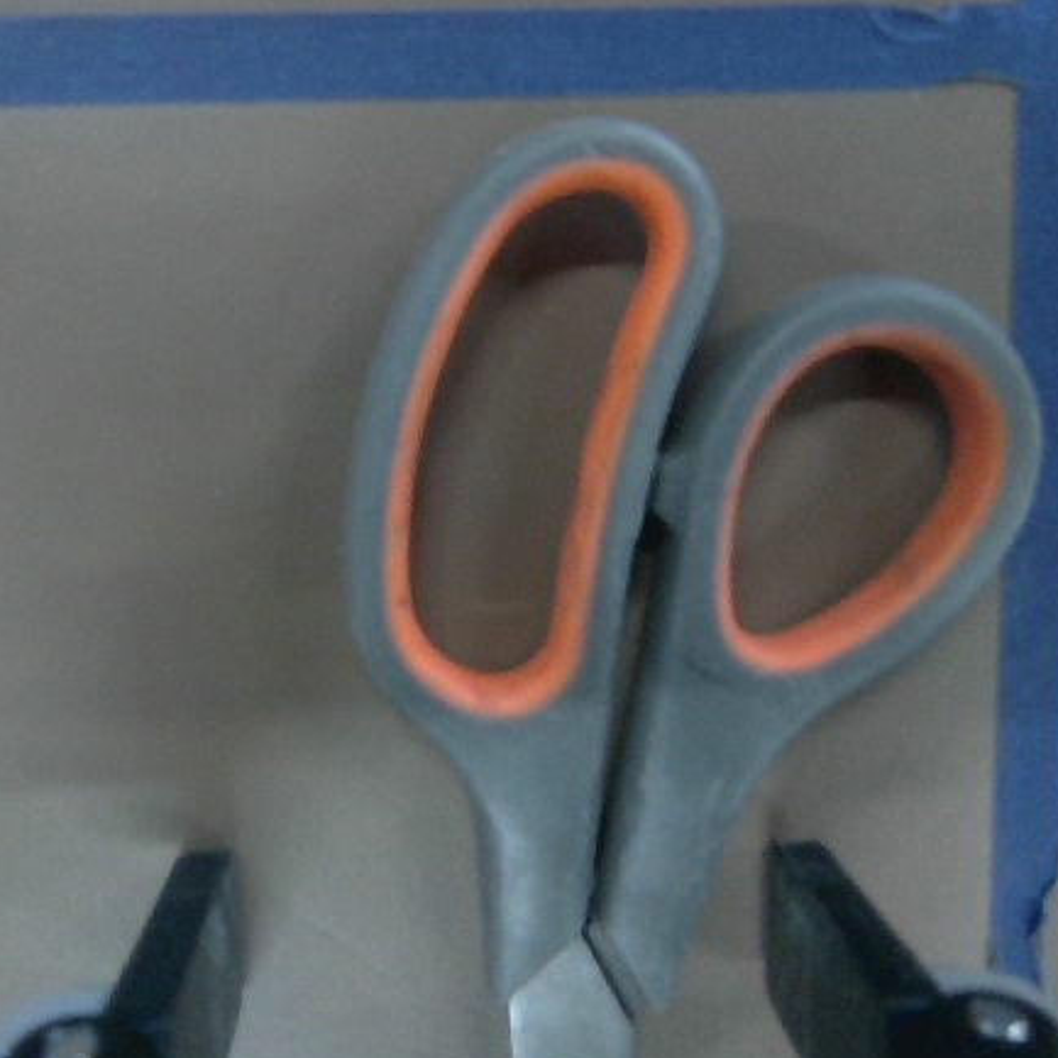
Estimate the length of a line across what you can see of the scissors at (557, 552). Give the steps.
True size ≈ 6.5 cm
Edges: (359, 408), (799, 729)
Size in the image = √((799 − 359)² + (729 − 408)²) = 545 px
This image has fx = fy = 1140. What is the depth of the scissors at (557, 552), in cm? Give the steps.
Distance = focal length × true size / size in the image = 1140 × 6.5 / 545 = 13.6 cm
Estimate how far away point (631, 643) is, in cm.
14.1
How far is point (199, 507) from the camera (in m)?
0.140
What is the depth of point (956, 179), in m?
0.139
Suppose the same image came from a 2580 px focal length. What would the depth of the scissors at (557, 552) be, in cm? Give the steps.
Distance = focal length × true size / size in the image = 2580 × 6.5 / 545 = 30.8 cm
